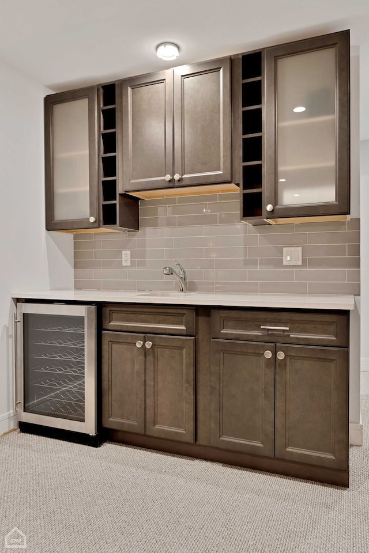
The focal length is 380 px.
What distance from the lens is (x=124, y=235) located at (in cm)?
303

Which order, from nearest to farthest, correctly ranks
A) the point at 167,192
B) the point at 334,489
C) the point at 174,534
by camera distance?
the point at 174,534
the point at 334,489
the point at 167,192

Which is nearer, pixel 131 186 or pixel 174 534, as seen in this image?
pixel 174 534

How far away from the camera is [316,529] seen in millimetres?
1605

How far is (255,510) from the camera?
1.73 m

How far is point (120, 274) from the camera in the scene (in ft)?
9.98

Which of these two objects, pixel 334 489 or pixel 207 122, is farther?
pixel 207 122

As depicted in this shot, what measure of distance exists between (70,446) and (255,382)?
1232 mm

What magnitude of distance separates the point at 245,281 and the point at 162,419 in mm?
1063

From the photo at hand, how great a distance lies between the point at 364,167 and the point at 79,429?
11.9 ft

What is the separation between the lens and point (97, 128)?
2734 mm

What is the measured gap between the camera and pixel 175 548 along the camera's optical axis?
1.49m

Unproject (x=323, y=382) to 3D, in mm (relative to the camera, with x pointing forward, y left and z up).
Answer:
(1894, -686, -524)

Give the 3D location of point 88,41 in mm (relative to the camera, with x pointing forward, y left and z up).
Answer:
(2293, 572, 1405)

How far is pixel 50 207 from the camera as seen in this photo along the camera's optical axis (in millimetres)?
2895

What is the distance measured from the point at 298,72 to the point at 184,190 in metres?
0.97

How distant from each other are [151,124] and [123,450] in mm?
2076

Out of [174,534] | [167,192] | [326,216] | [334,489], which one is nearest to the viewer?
[174,534]

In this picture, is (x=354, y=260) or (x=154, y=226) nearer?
(x=354, y=260)

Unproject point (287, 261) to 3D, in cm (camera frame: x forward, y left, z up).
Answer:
(256, -68, 10)

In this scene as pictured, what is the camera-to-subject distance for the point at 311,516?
1682 millimetres

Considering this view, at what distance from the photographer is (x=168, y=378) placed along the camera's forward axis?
221 cm

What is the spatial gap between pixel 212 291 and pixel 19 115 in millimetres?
1831
